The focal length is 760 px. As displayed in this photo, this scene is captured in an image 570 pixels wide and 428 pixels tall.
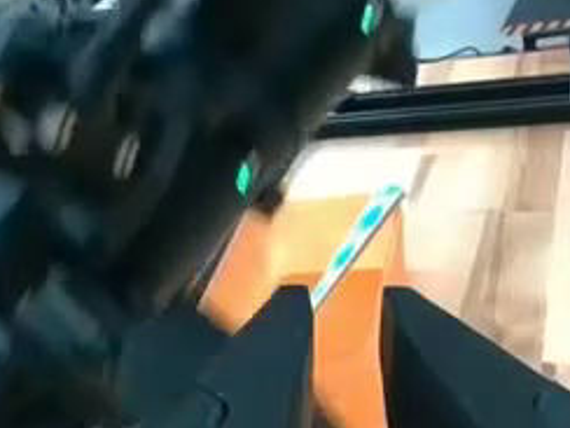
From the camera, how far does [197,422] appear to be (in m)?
0.067

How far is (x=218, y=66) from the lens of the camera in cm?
19.5

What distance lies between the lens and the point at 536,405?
0.070m

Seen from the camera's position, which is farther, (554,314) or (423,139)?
(423,139)

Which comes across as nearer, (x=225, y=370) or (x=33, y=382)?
(x=225, y=370)

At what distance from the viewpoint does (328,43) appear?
211 mm

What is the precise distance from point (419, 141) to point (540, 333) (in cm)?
30.5

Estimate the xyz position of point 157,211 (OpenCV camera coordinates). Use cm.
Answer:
(-3.2, -0.1, 18.9)

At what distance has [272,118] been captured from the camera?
0.204 metres

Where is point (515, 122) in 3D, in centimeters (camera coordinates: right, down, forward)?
(22.8, -9.1, 75.1)

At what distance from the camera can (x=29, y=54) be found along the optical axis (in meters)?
0.140

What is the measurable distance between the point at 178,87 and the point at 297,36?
0.039 meters

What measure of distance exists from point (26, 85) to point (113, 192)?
0.138 ft

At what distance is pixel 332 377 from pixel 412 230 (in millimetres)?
229

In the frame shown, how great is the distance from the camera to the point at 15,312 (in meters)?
0.178

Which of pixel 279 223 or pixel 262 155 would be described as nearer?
pixel 262 155

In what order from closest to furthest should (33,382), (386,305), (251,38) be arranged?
1. (386,305)
2. (33,382)
3. (251,38)

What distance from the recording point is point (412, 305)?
0.320 feet

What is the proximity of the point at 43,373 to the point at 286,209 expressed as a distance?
1.450 feet

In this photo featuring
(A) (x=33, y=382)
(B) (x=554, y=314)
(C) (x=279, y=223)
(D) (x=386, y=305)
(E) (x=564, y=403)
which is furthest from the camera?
(C) (x=279, y=223)

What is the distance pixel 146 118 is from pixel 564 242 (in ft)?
1.550

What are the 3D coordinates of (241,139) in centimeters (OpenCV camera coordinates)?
(-1.1, -2.0, 19.9)

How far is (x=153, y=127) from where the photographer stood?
0.182 meters
